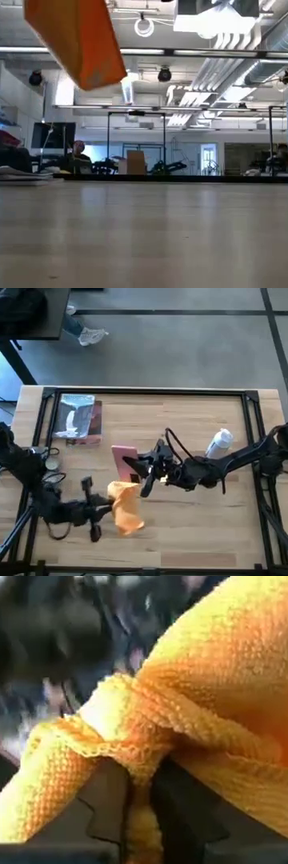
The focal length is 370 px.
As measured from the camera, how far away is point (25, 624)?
193 mm

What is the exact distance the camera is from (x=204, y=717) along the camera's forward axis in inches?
3.48

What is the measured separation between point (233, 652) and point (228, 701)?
0.041 ft

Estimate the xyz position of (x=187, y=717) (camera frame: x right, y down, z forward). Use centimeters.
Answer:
(1.0, -0.1, 8.6)

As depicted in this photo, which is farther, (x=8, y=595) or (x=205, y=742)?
(x=8, y=595)

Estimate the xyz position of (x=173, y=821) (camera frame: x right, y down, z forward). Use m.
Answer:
(0.006, 0.020, 0.075)

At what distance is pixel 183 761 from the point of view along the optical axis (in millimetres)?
92

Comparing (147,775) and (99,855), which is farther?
(147,775)

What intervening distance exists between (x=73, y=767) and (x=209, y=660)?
42 millimetres

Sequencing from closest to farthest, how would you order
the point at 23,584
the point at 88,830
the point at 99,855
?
the point at 99,855, the point at 88,830, the point at 23,584

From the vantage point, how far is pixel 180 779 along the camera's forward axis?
0.085m

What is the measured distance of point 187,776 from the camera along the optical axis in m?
0.087

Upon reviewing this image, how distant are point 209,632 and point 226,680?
0.013 meters

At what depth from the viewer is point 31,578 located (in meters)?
0.180

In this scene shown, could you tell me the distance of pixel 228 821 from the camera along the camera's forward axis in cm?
6.7

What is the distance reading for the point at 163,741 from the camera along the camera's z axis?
0.088 metres

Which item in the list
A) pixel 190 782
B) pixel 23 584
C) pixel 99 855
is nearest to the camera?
pixel 99 855

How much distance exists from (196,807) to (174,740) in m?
0.022

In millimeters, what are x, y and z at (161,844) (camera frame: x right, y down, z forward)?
(4, 28, 85)

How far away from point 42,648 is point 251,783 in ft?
0.505

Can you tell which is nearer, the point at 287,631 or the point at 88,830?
the point at 88,830

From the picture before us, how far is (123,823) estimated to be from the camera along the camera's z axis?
0.064 metres

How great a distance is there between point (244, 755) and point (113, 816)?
1.69 inches
